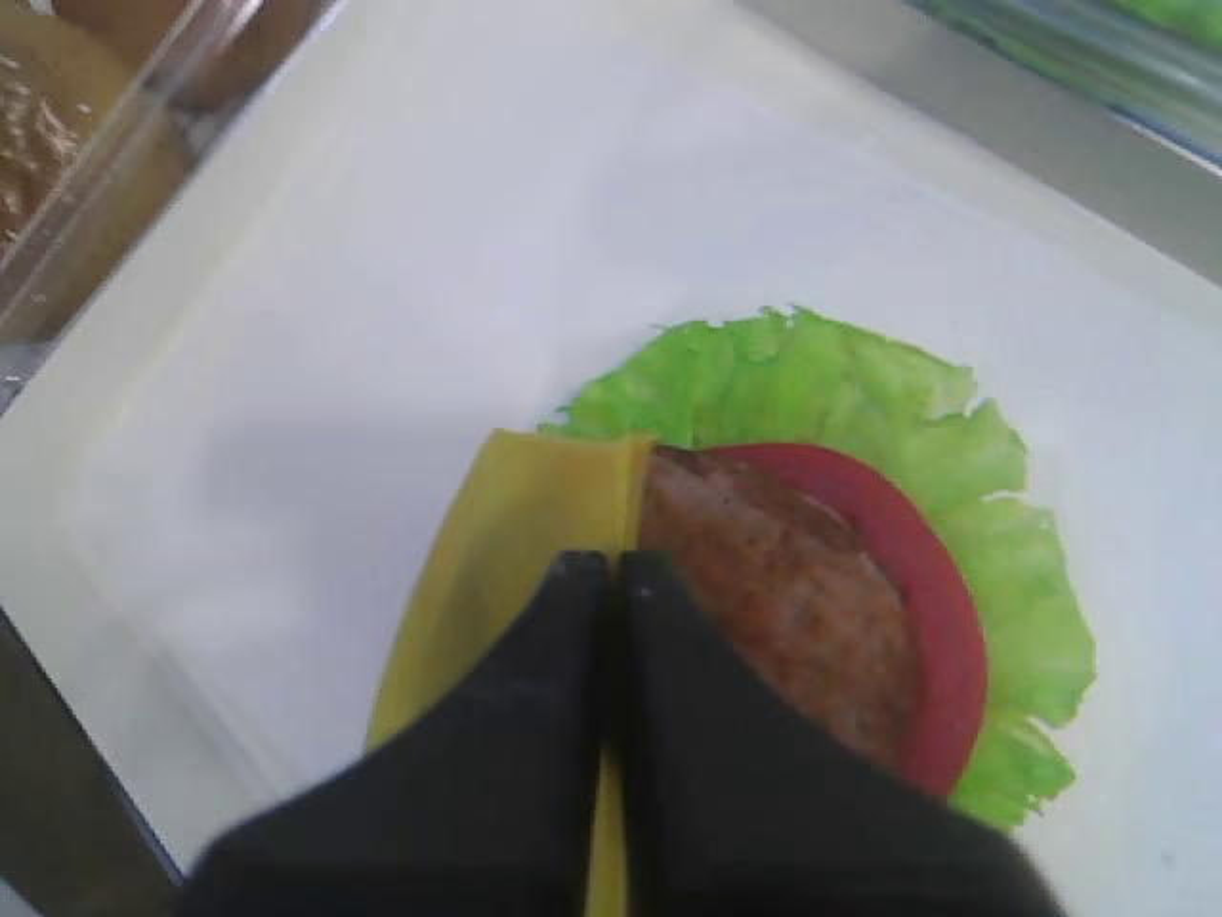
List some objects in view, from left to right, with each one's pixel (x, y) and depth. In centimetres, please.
- brown burger bun: [60, 85], 25.3 cm
- clear plastic container: [107, 107], 25.6 cm
- white cutting board: [224, 495], 25.7 cm
- brown burger patty: [787, 579], 16.6 cm
- green lettuce leaf: [797, 375], 19.1 cm
- red tomato slice: [946, 728], 16.3 cm
- clear plastic container: [1154, 63], 17.4 cm

